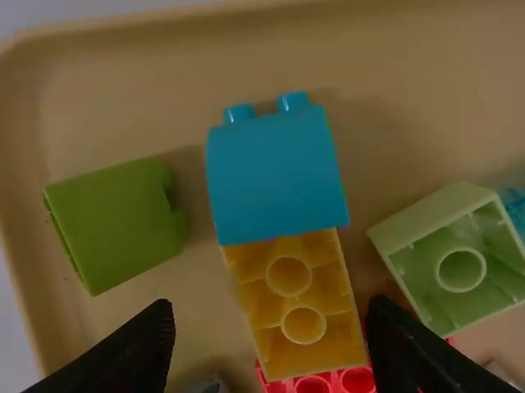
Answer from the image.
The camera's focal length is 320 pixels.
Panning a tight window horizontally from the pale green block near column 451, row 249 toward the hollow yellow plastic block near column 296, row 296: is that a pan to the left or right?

left

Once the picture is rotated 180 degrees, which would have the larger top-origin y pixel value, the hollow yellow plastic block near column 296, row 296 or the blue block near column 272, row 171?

the blue block

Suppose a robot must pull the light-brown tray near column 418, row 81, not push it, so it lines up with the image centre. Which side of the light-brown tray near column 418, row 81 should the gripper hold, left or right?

left

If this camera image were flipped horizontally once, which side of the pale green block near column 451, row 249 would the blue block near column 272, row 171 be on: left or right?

right

